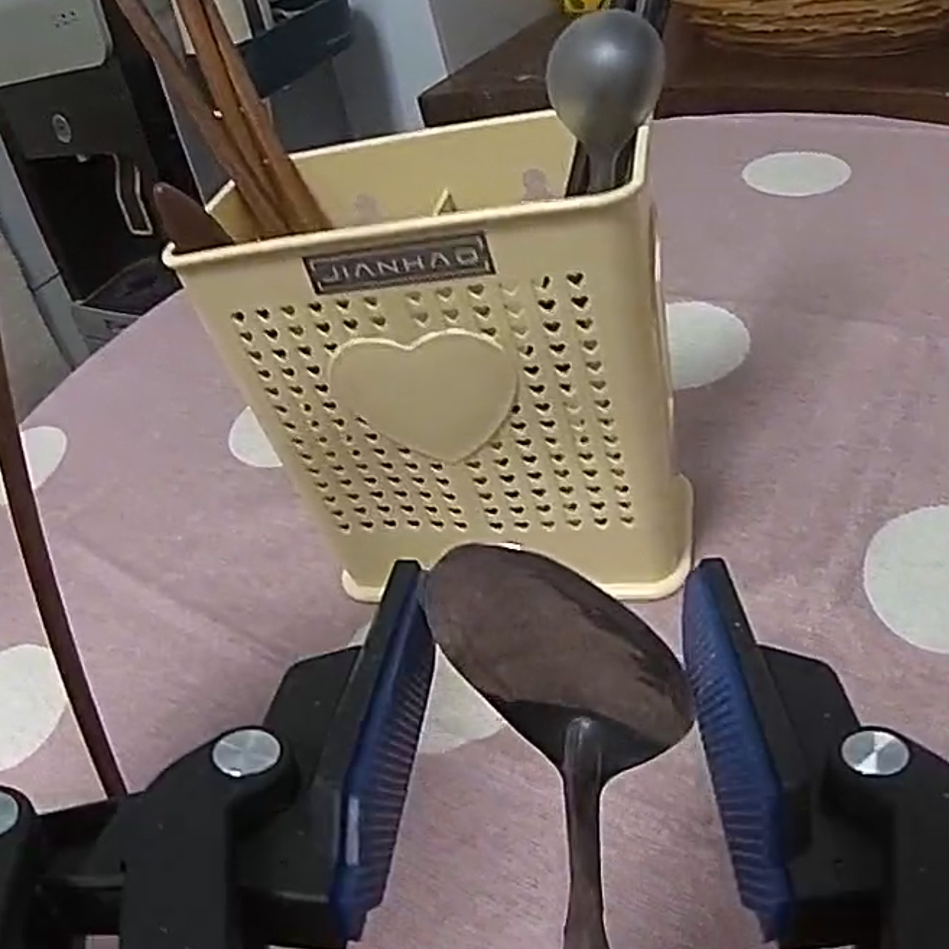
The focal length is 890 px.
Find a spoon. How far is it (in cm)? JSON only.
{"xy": [608, 62], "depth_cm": 24.2}
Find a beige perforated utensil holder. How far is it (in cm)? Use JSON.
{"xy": [448, 369], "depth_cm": 25.3}
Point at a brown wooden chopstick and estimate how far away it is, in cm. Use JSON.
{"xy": [231, 153], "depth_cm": 28.0}
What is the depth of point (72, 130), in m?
0.83
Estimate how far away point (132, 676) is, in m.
0.31
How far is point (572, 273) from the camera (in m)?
0.23
